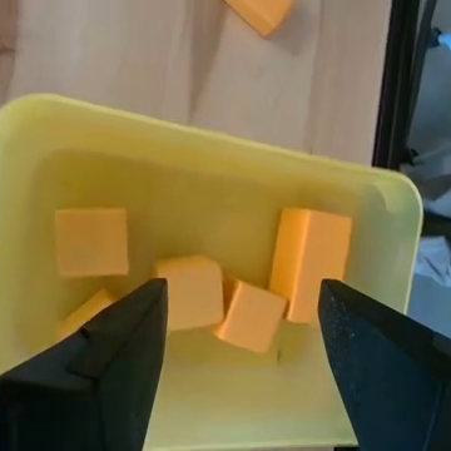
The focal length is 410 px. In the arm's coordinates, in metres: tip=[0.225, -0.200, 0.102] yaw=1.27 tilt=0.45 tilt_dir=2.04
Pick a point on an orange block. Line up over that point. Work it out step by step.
Orange block: pixel (192, 273)
Spot straight below the gripper: (161, 256)
Error right in the image ≈ 0.009 m
Error up in the image ≈ -0.006 m
Image right, in the arm's axes = (cos(yaw), sin(yaw)) = (cos(1.27), sin(1.27)) = (0.296, 0.955)
Image up, in the arm's axes = (-sin(yaw), cos(yaw)) = (-0.955, 0.296)
Move = error right × image right + error up × image up = 0.009 × (0.296, 0.955) + (-0.006) × (-0.955, 0.296) = (0.008, 0.007) m
Goal = tip + move = (0.225, -0.200) + (0.008, 0.007) = (0.233, -0.193) m
Length of the move = √(0.008² + 0.007²) = 0.011 m
Lined up before moving (within 0.02 m)? 0.011 < 0.02, so yes
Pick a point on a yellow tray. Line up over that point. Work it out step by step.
Yellow tray: pixel (203, 186)
Spot straight below the gripper: (161, 256)
Error right in the image ≈ 0.024 m
Error up in the image ≈ 0.039 m
Image right, in the arm's axes = (cos(yaw), sin(yaw)) = (cos(1.27), sin(1.27)) = (0.296, 0.955)
Image up, in the arm's axes = (-sin(yaw), cos(yaw)) = (-0.955, 0.296)
Move = error right × image right + error up × image up = 0.024 × (0.296, 0.955) + 0.039 × (-0.955, 0.296) = (-0.030, 0.034) m
Goal = tip + move = (0.225, -0.200) + (-0.030, 0.034) = (0.195, -0.166) m
Length of the move = √((-0.030)² + 0.034²) = 0.045 m
Lined up before moving (within 0.02 m)? 0.045 ≥ 0.02, so no
